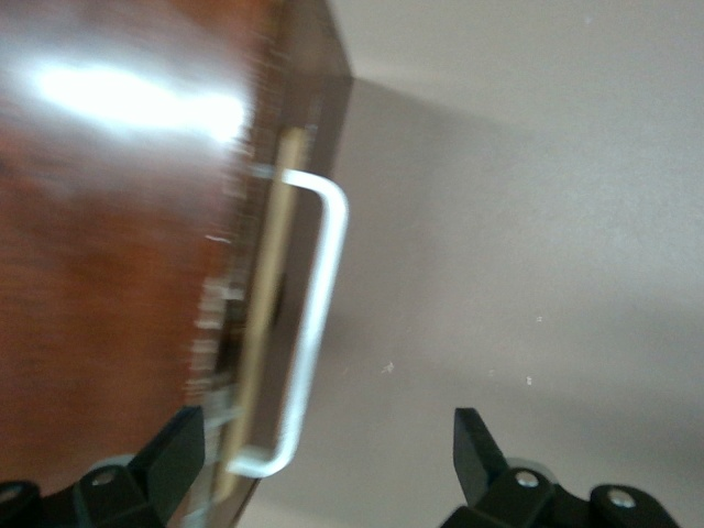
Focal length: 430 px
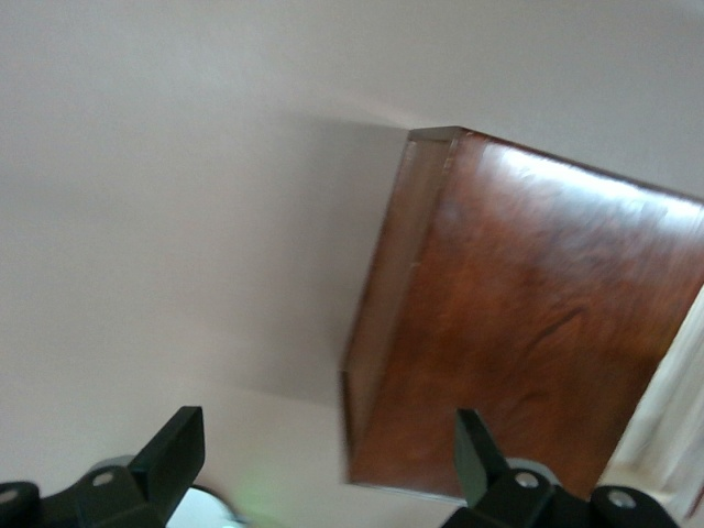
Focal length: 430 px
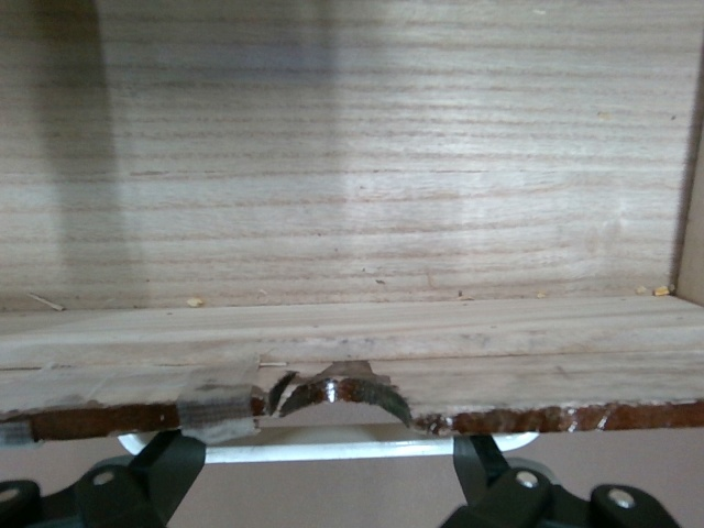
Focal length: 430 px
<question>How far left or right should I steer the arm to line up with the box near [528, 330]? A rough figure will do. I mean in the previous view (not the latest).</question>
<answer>164 mm to the right to line up with the box near [528, 330].</answer>
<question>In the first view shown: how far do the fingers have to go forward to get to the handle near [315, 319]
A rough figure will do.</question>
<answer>About 57 mm, forward only.</answer>
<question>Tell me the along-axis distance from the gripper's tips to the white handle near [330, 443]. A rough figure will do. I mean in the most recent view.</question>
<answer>20 mm or so.</answer>
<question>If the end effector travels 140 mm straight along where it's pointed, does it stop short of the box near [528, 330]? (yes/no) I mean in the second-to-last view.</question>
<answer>Yes.</answer>
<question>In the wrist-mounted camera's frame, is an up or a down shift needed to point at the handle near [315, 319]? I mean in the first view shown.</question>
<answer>Looks like up.</answer>
